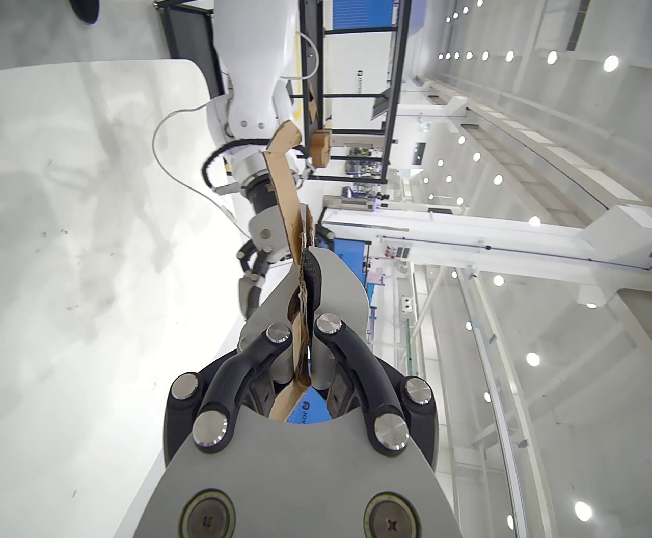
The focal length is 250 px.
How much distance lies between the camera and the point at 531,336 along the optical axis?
3.440 m

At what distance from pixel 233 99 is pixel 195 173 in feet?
0.747

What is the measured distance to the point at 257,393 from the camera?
0.264 ft

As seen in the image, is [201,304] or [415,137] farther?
[415,137]

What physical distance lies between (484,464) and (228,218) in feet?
17.933

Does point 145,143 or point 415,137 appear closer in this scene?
point 145,143

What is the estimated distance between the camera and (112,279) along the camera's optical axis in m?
0.333

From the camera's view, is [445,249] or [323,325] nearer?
[323,325]

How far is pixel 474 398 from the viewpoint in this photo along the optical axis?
418.2 cm

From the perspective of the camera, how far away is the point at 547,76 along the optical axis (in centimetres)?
322.1

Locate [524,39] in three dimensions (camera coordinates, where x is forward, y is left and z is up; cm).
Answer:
(356.3, -362.9, 376.2)

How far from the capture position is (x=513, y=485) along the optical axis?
2.851 m

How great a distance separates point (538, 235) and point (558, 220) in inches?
36.50

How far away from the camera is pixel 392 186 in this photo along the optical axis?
5.596 metres

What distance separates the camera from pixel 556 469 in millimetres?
2653

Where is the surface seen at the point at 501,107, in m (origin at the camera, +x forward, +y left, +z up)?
(4.265, -3.607, 2.920)

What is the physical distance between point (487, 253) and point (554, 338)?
5.369 ft

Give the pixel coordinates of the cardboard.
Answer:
(286, 203)
